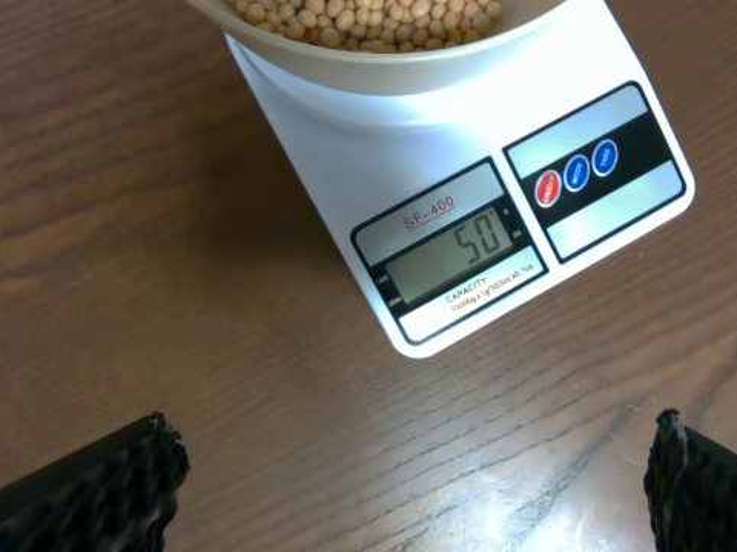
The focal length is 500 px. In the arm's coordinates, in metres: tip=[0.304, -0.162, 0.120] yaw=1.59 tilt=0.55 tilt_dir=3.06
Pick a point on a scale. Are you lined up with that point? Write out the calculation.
Scale: at (485, 181)
Where the gripper would land: (399, 380)
Gap right in the picture ≈ 0.036 m
Gap up in the picture ≈ 0.085 m
Picture right, in the arm's axes = (cos(yaw), sin(yaw)) = (cos(1.59), sin(1.59)) = (-0.019, 1.000)
Picture up, in the arm's axes = (-sin(yaw), cos(yaw)) = (-1.000, -0.019)
Move = gap right × picture right + gap up × picture up = 0.036 × (-0.019, 1.000) + 0.085 × (-1.000, -0.019) = (-0.086, 0.034) m
Goal = tip + move = (0.304, -0.162) + (-0.086, 0.034) = (0.218, -0.128) m
Distance to move = √((-0.086)² + 0.034²) = 0.092 m
Lined up (within 0.02 m)? 0.092 ≥ 0.02, so no
